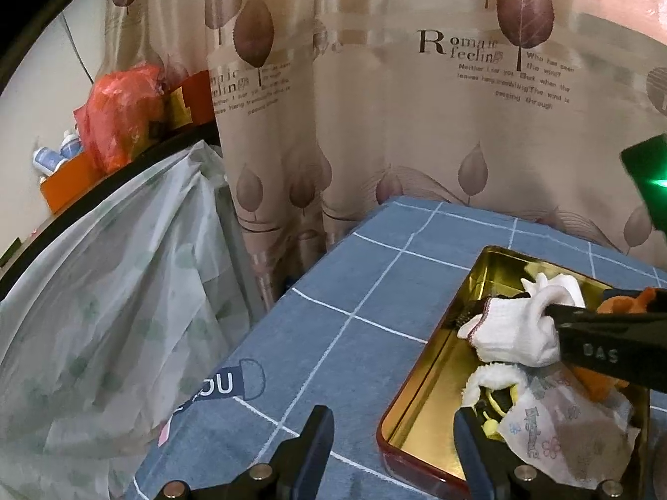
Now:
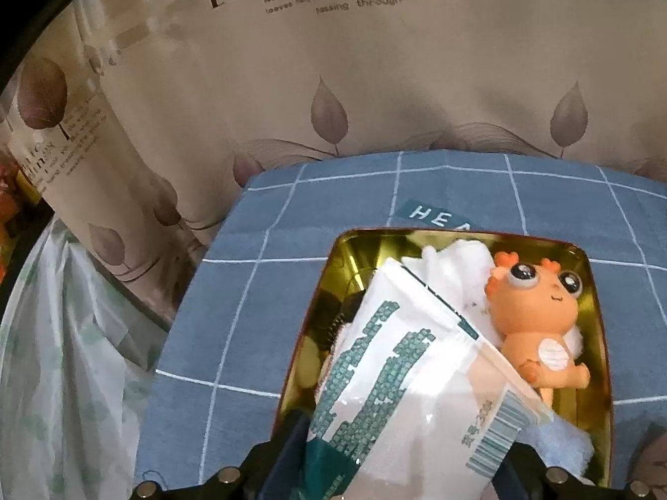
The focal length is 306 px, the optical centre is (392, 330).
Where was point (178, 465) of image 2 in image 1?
[287, 365]
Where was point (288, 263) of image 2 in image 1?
[427, 260]
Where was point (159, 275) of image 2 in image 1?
[272, 243]
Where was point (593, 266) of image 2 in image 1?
hidden
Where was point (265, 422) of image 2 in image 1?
[390, 352]
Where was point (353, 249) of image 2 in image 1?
[489, 262]
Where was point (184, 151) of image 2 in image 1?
[351, 150]
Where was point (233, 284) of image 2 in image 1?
[377, 258]
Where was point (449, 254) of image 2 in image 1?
[552, 280]
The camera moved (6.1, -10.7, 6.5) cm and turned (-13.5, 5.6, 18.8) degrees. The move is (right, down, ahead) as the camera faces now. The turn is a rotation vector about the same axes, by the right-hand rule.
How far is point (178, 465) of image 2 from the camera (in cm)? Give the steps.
In image 1: (287, 365)
Lens distortion: too large to triangulate
Depth: about 18.6 cm
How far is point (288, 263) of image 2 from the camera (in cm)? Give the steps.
In image 1: (427, 260)
Lens distortion: small
With the camera's turn undone = (427, 260) rotated by (13.5, -5.6, -18.8) degrees = (360, 176)
Disparity in y = 176 - 263 = -87 px
Pixels from centre = 176 - 330 = -154 px
Depth = (focal length * move down - pixels from centre * move ahead) / disparity = (306 * (-10.7) - (-154) * 6.5) / (-87) = (-3274.2 - (-1001)) / (-87) = -2273.2 / (-87) = 26.1 cm
